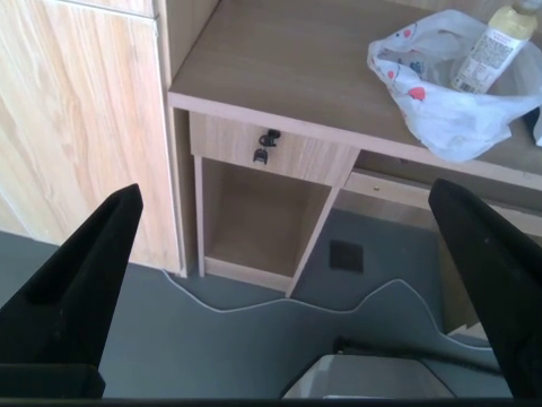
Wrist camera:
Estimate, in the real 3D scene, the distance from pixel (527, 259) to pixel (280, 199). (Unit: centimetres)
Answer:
111.1cm
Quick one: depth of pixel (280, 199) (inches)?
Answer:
47.3in
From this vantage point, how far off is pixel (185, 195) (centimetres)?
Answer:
82.2cm
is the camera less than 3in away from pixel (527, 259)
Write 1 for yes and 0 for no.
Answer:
0
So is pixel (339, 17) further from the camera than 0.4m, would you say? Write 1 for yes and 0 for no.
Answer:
1
